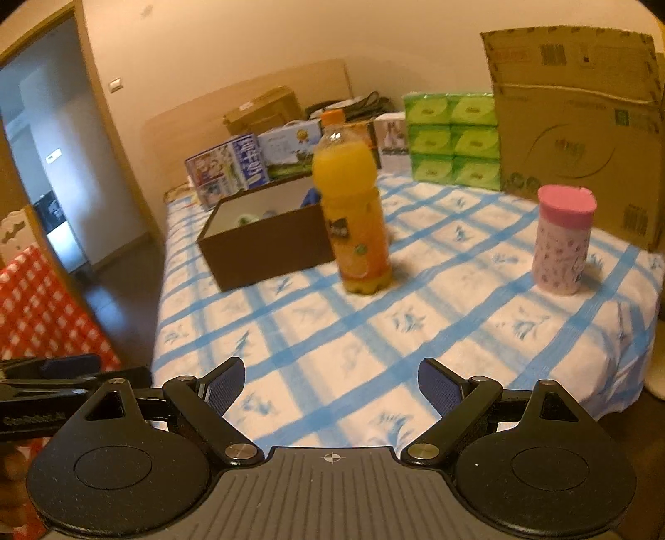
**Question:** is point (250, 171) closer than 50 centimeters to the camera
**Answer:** No

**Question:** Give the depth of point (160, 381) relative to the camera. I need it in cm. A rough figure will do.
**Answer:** 42 centimeters

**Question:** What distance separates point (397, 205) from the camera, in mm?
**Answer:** 717 millimeters

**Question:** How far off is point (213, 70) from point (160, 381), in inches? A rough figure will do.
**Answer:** 74 inches

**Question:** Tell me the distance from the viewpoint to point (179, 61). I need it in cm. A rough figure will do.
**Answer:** 135 centimeters

